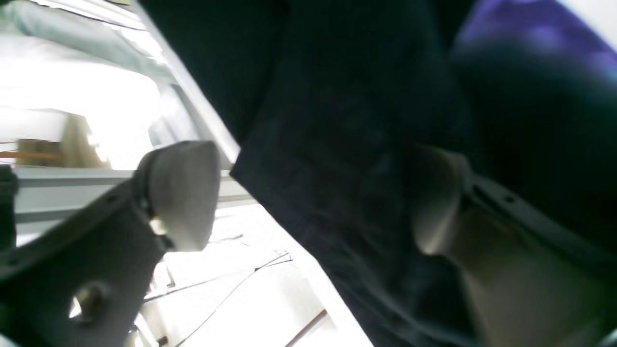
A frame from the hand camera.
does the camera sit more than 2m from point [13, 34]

No

